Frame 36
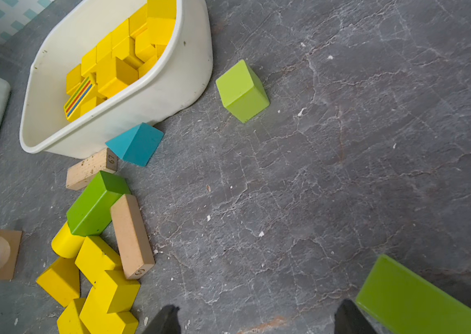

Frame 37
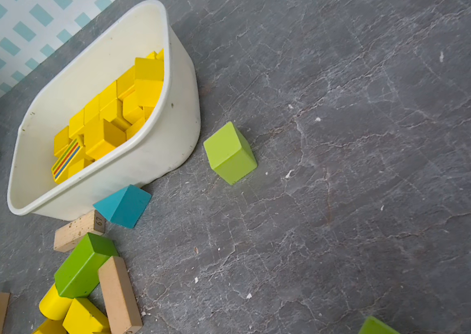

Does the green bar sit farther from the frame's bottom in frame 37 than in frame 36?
No.
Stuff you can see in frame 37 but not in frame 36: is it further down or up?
Up.
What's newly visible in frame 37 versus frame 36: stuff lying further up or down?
Up.
